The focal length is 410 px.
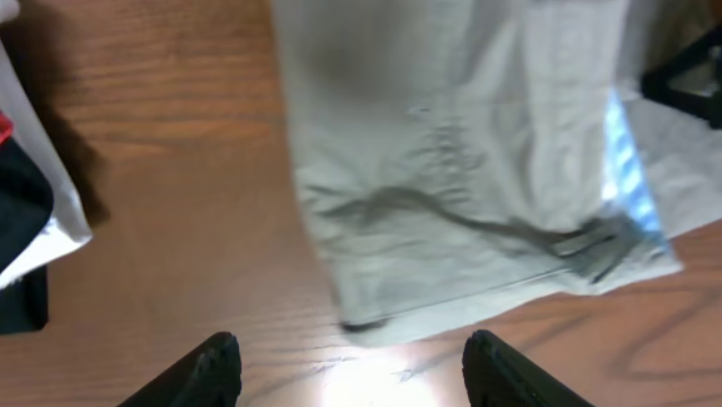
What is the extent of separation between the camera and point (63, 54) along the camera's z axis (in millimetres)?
298

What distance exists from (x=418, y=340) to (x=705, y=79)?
0.250 meters

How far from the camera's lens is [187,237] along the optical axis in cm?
30.0

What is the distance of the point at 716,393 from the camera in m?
0.313

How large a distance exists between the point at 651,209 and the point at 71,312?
1.435 ft

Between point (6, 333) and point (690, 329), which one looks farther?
point (690, 329)

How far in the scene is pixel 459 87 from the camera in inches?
11.85

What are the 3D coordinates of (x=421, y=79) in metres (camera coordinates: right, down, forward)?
(0.044, -0.091, 0.301)

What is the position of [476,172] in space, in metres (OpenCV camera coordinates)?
(0.085, -0.023, 0.304)

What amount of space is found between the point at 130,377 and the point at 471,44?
1.159 ft

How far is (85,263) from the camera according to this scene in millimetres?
297

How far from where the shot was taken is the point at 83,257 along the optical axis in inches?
11.70

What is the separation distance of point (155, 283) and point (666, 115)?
0.401 m

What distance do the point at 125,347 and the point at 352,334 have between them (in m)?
0.170

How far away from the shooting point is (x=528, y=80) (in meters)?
0.298

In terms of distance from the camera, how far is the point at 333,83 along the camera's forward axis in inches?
11.89

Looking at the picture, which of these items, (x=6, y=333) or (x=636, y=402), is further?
(x=636, y=402)

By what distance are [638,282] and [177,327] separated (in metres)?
0.352

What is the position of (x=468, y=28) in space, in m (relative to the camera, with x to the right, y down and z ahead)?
(0.078, -0.127, 0.297)

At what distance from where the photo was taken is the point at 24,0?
29.7 cm
